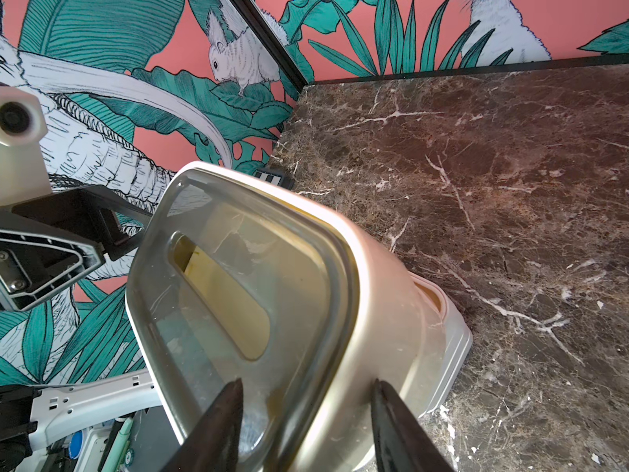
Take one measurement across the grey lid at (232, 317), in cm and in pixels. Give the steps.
Real size ≈ 11.1 cm
Edges: (178, 430), (286, 206)
Apparent size = √((286 - 178)² + (430 - 206)²) = 249 px
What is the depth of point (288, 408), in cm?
8.9
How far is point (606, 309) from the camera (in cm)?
31.5
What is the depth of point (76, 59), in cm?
50.9
